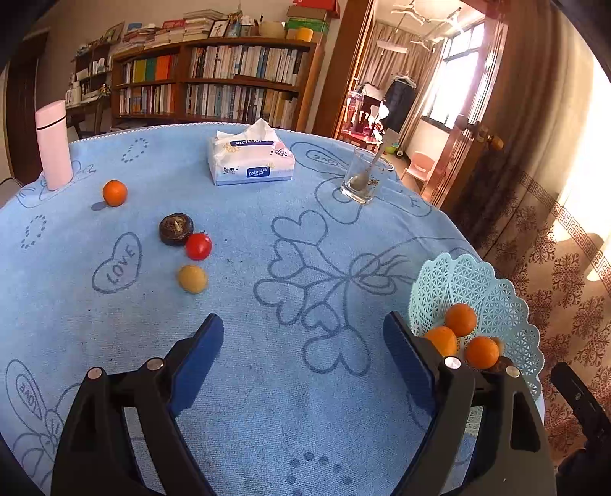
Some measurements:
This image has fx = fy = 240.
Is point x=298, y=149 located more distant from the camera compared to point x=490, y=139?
no
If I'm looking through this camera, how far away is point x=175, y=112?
It's about 1.171 meters away.
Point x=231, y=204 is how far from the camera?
It's roughly 0.290 meters from the lens.
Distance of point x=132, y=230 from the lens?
That's 0.220 meters.
